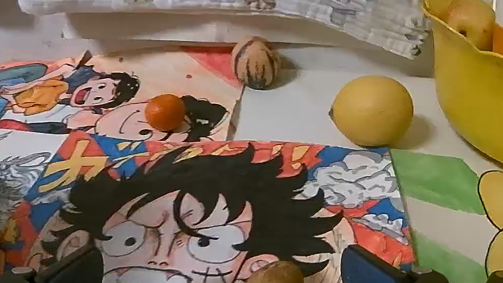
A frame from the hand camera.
Q: Which side of the yellow lemon, right or left as the camera sees it, would you poke so that it slides farther from the striped fruit at (255, 60)?
A: left
Q: Suppose the frame were flipped horizontally; would the yellow lemon then be rightward of the pale fruit at (468, 22)?
A: yes
Q: From the viewpoint of someone facing the lens, which side is the striped fruit at (255, 60) on when compared to the pale fruit at (468, 22), right or left?
A: right
